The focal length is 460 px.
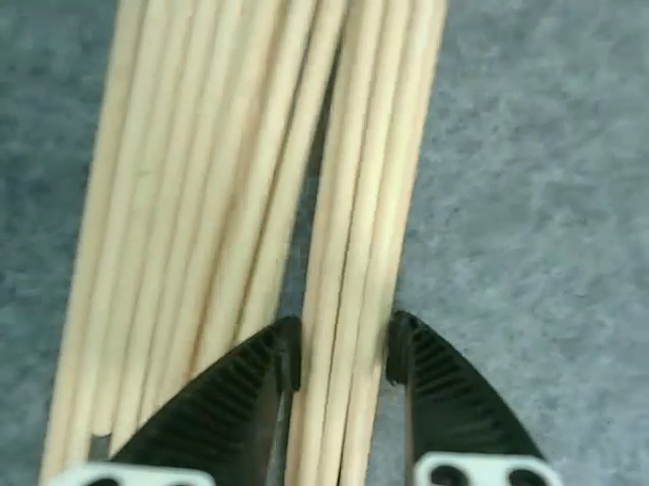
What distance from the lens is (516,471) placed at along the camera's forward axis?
0.074 meters

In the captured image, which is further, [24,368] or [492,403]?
[24,368]

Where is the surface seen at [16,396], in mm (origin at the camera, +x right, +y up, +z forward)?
(-88, -42, 125)

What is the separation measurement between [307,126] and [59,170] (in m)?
0.064

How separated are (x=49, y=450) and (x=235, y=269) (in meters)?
0.071

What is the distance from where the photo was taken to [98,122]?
116 mm

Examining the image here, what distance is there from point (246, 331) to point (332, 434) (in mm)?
37

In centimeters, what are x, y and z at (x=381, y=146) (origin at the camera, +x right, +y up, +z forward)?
(1.1, 2.4, 11.5)

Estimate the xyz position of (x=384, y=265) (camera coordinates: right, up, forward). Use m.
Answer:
(0.013, -0.006, 0.121)

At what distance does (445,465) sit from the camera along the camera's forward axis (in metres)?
0.074

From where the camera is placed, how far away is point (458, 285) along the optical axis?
0.409 ft

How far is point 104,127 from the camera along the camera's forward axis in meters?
0.117

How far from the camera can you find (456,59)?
115 millimetres

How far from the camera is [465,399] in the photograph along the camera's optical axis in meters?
0.091

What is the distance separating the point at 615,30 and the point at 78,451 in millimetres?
176

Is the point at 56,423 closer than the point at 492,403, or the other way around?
the point at 492,403

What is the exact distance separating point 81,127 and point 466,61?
9.8 cm

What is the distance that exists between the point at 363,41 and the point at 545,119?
0.166 ft

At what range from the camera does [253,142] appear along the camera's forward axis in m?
0.121

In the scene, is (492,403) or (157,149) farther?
(157,149)

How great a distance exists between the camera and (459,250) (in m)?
0.123
